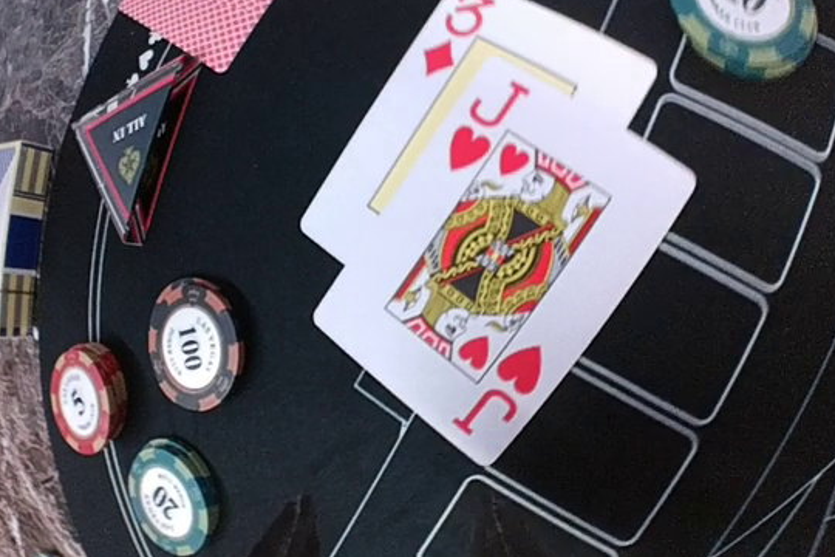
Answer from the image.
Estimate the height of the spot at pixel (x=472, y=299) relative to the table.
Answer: Its height is 0 mm.
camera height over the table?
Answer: It's 128 mm up.
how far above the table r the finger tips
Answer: The tips are 37 mm up.
